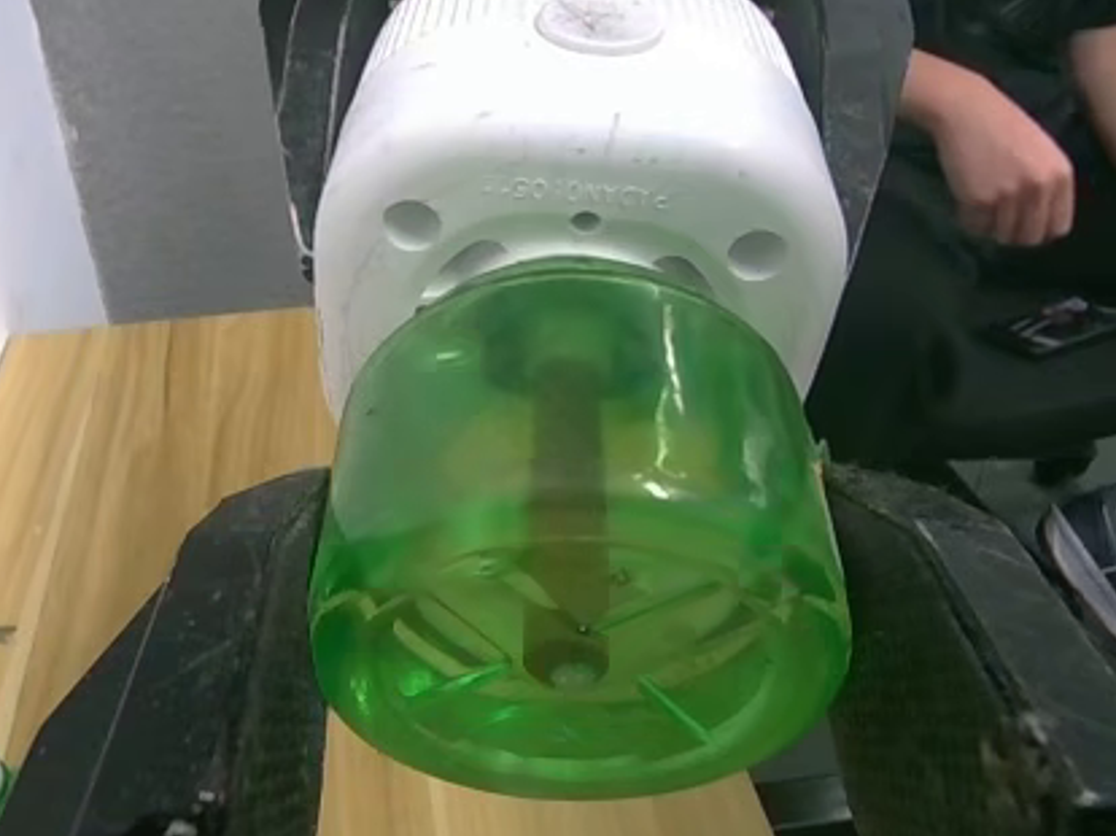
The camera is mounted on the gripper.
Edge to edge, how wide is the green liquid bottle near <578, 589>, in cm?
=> 3.7 cm
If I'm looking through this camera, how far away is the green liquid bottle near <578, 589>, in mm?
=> 76 mm
